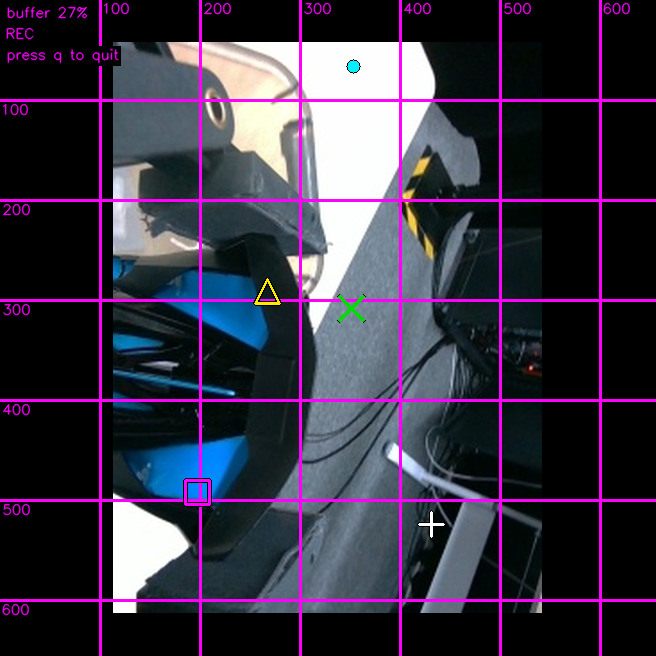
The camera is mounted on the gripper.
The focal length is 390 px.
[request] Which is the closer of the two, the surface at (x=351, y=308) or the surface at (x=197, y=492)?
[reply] The surface at (x=197, y=492)
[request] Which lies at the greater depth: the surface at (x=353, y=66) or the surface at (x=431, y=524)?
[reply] The surface at (x=431, y=524)
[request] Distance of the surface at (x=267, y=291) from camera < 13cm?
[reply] Yes
